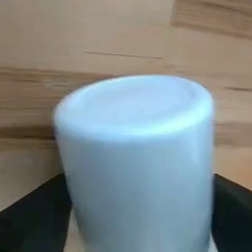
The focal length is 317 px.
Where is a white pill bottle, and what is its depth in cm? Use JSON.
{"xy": [135, 174], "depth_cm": 8.1}
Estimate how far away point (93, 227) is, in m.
0.093
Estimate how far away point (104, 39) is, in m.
0.107
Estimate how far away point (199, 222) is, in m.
0.092
